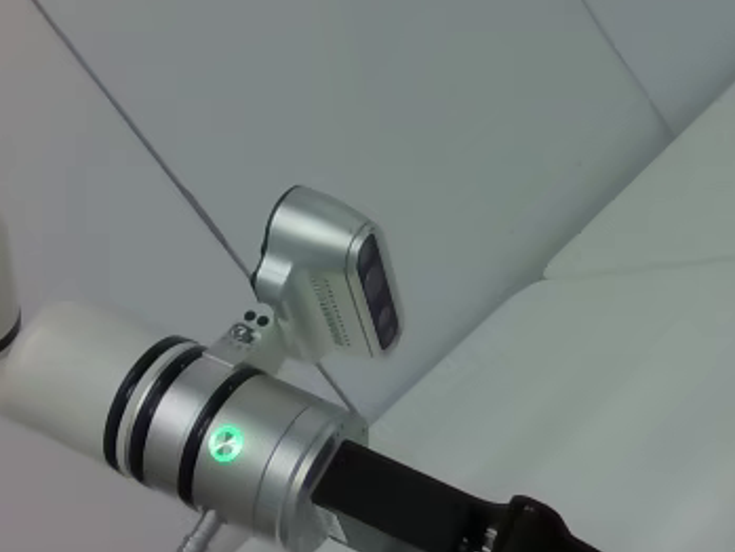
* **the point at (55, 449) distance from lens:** 94.1 cm
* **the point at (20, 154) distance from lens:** 93.7 cm
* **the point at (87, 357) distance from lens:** 55.2 cm
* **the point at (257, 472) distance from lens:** 51.6 cm
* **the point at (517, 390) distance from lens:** 86.6 cm
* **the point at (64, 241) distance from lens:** 94.7 cm
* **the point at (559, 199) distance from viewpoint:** 111.0 cm
